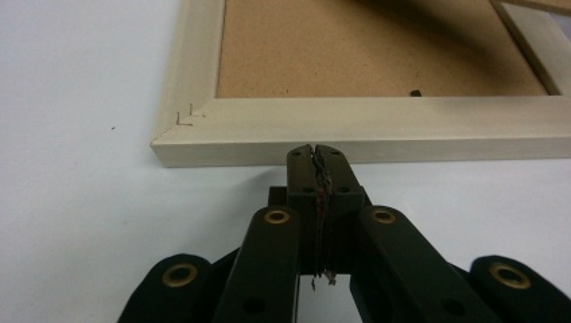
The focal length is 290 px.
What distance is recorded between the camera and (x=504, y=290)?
52 millimetres

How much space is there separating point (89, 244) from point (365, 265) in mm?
104

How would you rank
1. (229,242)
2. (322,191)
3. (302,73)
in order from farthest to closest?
(302,73), (229,242), (322,191)

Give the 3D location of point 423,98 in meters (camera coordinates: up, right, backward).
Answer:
(0.030, 0.065, -0.136)

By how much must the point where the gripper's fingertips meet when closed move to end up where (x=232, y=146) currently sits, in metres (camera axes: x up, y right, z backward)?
(0.014, -0.032, -0.008)

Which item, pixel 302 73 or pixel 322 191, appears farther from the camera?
pixel 302 73

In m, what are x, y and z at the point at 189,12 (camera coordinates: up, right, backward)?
(0.086, -0.056, -0.168)

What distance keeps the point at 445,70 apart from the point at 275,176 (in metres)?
0.117

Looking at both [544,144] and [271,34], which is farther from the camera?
[271,34]

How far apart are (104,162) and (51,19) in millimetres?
114

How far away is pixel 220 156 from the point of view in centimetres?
12.6

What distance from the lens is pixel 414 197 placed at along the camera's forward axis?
0.125 meters

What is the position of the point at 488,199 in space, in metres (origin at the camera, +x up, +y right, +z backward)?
(-0.016, 0.088, -0.125)

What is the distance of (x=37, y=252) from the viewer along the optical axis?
0.110 metres

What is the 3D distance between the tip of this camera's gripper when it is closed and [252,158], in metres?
0.029

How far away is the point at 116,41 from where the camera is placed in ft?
0.551

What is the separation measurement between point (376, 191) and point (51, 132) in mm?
152

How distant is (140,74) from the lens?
0.156 metres

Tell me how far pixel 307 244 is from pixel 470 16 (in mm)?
195

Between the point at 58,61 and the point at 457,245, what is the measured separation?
21.6 centimetres

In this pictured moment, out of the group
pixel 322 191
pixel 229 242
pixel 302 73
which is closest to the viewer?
pixel 322 191

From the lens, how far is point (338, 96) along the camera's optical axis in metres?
0.150

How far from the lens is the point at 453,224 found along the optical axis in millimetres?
119

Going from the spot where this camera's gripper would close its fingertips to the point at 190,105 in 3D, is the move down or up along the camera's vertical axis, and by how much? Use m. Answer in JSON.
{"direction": "up", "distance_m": 0.033}

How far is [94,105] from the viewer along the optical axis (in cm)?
14.5

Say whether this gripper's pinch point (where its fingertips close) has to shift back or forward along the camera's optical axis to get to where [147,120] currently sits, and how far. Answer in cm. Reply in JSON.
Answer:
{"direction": "forward", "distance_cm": 2.8}
